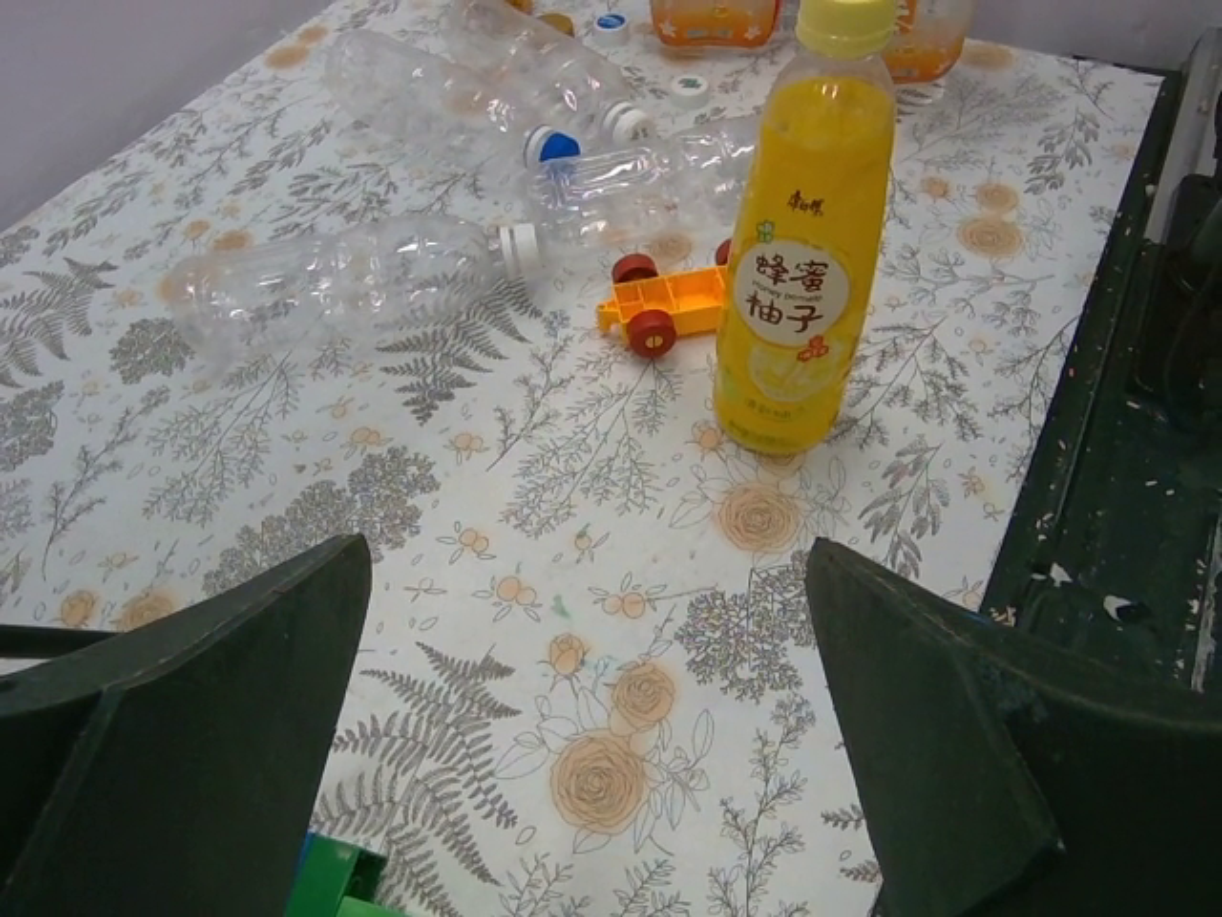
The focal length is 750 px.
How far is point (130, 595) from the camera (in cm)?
37.8
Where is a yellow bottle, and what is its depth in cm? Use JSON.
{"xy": [812, 214], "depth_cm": 27.4}
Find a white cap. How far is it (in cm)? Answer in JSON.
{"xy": [520, 243], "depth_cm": 43.7}
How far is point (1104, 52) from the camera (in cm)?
61.0
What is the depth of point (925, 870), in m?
0.10
